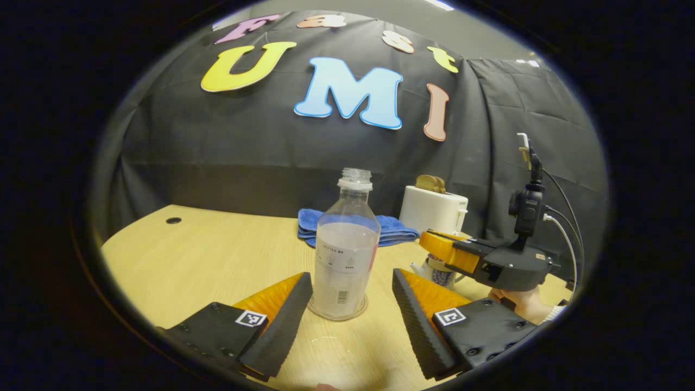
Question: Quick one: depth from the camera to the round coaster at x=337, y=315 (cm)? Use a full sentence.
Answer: Seen from the camera, the round coaster at x=337, y=315 lies at a depth of 17.1 centimeters.

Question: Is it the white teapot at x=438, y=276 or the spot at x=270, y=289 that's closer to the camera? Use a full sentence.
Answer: Between the spot at x=270, y=289 and the white teapot at x=438, y=276, the nearer to the camera turns out to be the spot at x=270, y=289.

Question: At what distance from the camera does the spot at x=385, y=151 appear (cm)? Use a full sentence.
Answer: The range from the camera to the spot at x=385, y=151 is 57.7 centimeters.

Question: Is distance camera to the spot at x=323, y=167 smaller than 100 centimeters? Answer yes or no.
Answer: yes

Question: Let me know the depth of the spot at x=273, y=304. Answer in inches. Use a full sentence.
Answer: The spot at x=273, y=304 has a depth from the camera of 3.3 inches.

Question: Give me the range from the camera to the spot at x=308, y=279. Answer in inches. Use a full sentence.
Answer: From the viewpoint of this photo, the spot at x=308, y=279 is 5.3 inches away.

